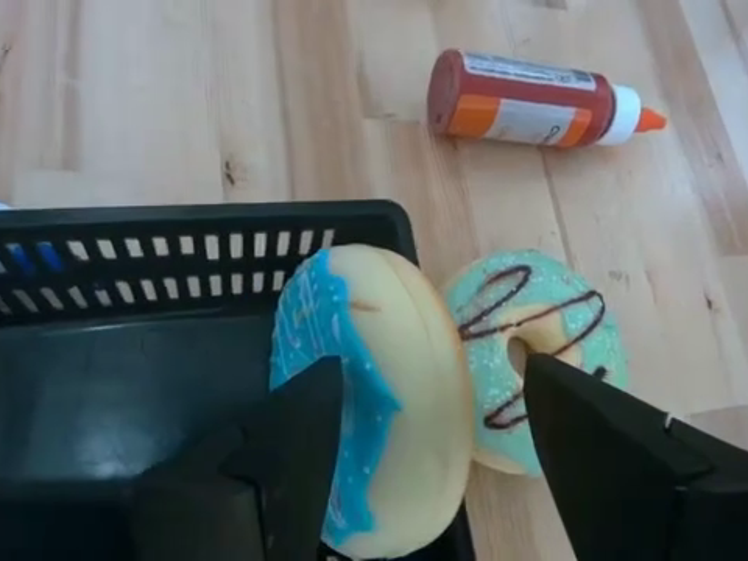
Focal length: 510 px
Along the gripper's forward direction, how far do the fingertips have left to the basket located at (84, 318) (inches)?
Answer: Approx. 2.3 inches.
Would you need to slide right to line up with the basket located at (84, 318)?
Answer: No.
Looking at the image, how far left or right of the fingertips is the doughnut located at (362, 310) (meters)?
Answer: 0.018 meters left.
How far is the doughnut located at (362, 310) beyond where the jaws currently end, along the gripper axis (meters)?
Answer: Approx. 0.013 meters.
